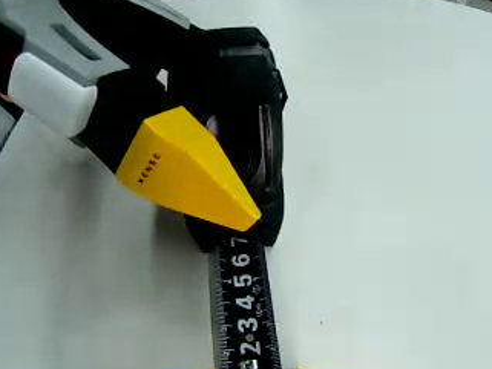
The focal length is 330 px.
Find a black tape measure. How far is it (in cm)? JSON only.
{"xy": [246, 342], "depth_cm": 11.3}
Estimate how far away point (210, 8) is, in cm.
35.6
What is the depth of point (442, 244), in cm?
15.4
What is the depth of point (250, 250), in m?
0.138
